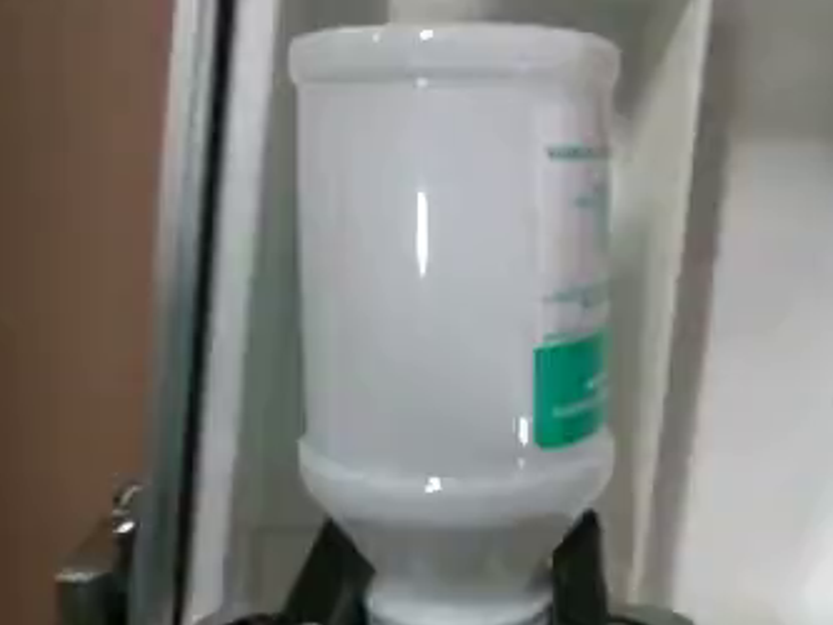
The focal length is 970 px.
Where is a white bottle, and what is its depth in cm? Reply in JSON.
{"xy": [441, 233], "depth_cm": 12.3}
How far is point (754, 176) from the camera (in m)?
0.189
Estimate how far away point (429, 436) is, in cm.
12.5
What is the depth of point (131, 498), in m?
0.153
